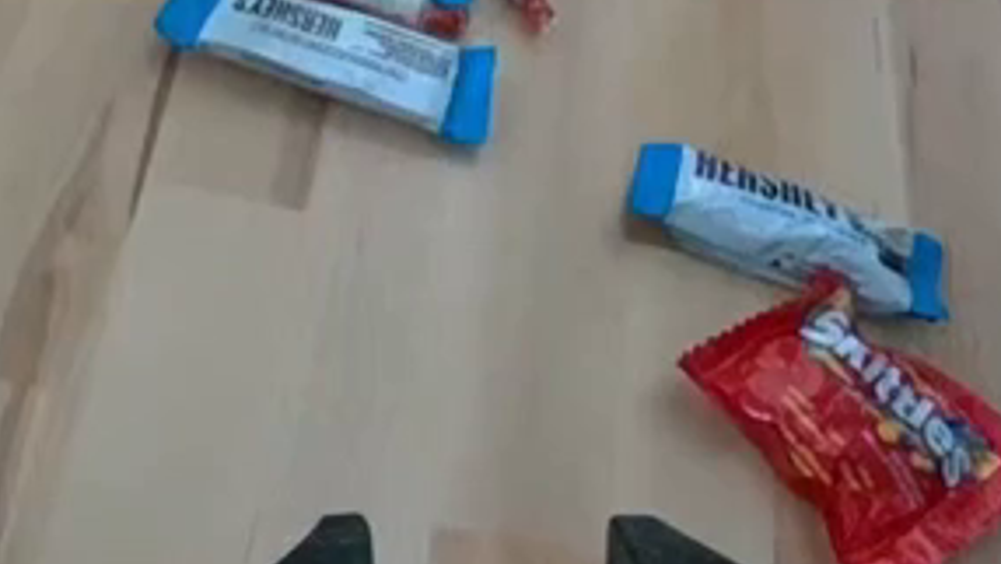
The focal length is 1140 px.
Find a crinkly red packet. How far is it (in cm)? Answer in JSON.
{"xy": [890, 446], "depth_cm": 28.4}
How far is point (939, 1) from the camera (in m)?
0.39
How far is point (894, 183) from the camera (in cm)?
34.5
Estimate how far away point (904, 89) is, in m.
0.36
